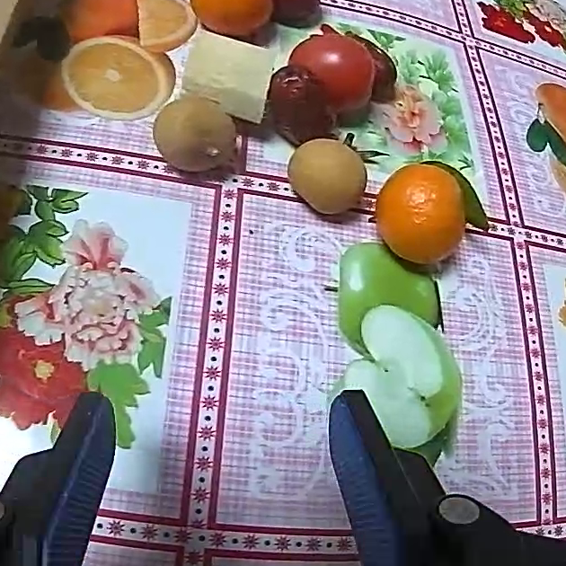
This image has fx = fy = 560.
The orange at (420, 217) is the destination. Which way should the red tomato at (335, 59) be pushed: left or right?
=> Right
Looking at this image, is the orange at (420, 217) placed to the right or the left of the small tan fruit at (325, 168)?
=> Right
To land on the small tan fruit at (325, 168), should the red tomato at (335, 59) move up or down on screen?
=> Down
